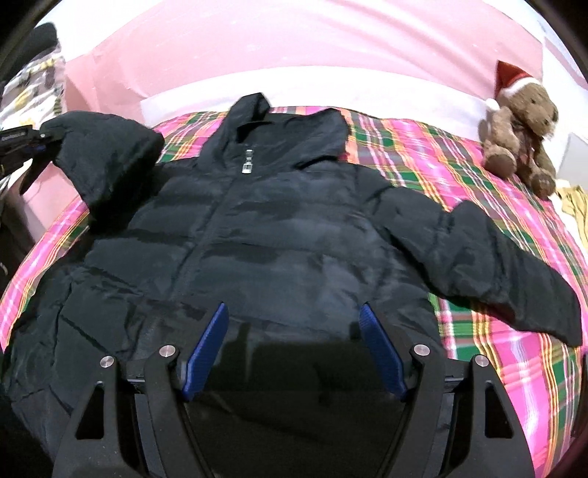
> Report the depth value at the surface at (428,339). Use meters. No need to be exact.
0.14 m.
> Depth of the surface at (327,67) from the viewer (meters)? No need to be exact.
0.55 m.
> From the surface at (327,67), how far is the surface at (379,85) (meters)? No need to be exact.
0.18 m.
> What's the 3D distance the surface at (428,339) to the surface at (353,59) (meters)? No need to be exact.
0.76 m.
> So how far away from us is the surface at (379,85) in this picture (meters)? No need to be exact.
0.56 m.
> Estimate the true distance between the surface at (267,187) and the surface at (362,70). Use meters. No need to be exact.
0.60 m.
